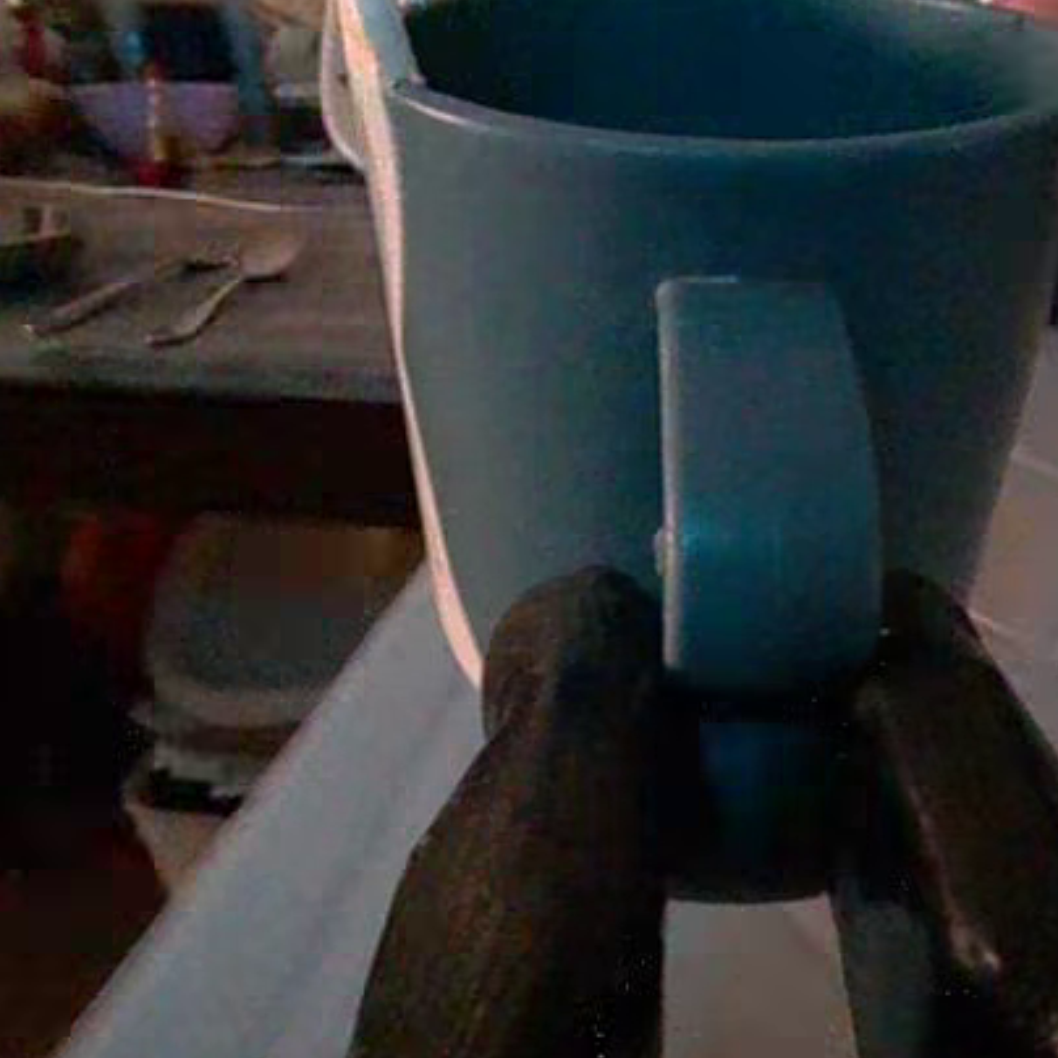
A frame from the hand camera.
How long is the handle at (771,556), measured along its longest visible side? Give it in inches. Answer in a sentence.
Physically, the handle at (771,556) is about 1.3 inches in length.
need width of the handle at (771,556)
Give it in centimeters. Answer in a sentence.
Side to side, the width of the handle at (771,556) is about 1.5 centimeters.
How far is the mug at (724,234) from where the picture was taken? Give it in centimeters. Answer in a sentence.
From where the picture was taken, the mug at (724,234) is about 8.4 centimeters away.
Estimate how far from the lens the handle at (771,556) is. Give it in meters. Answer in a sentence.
The handle at (771,556) lies at roughly 0.072 meters from the camera.
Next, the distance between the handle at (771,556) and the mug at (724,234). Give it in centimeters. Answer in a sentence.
Between the handle at (771,556) and the mug at (724,234), the distance is 2.8 centimeters.
